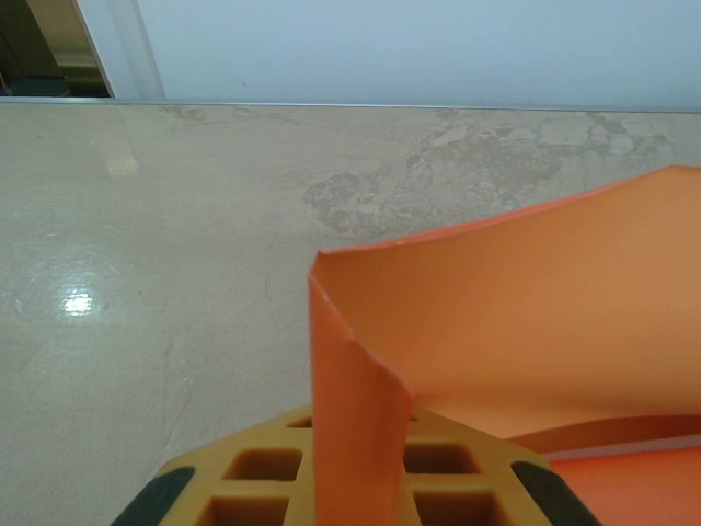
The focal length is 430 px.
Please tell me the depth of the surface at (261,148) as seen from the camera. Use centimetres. 40.9
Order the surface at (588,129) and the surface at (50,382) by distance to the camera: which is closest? surface at (50,382)
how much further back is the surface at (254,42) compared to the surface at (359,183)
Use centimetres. 10.5
